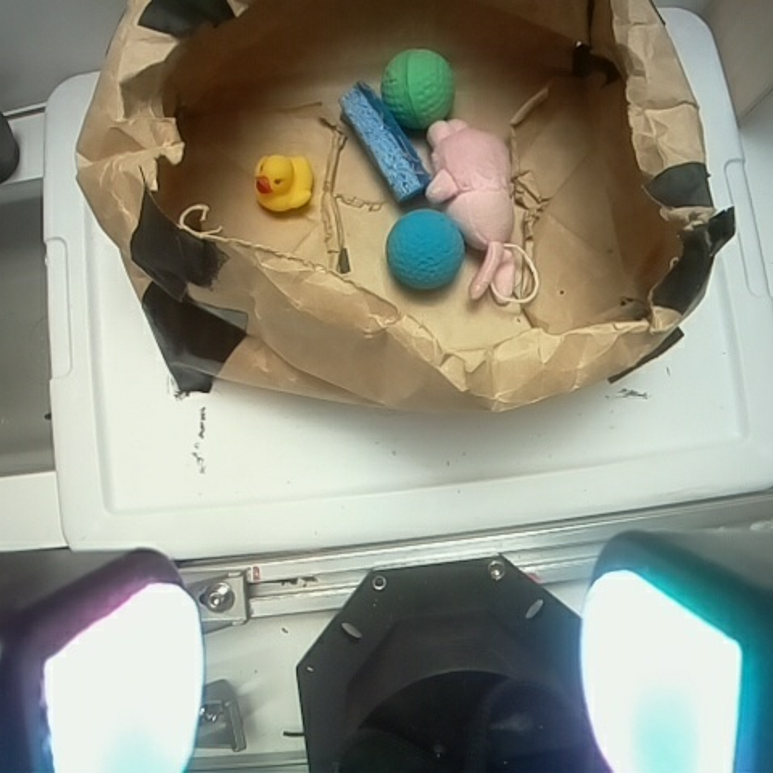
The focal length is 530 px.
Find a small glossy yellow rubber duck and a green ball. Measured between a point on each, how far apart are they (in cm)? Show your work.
Small glossy yellow rubber duck: at (284, 177), depth ≈ 26.2 cm
Green ball: at (417, 87), depth ≈ 25.0 cm
Difference across the image ≈ 7.7 cm
Depth difference = 26.2 − 25.0 = 1.2 cm
Distance = √(difference across the image² + depth difference²) = √(7.7² + 1.2²) = 7.8 cm
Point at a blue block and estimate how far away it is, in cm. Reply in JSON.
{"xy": [385, 140], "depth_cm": 25.9}
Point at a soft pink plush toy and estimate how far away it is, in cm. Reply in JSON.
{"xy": [471, 184], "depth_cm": 24.3}
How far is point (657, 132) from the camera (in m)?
0.177
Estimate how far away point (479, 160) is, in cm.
24.4
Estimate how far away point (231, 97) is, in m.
0.268
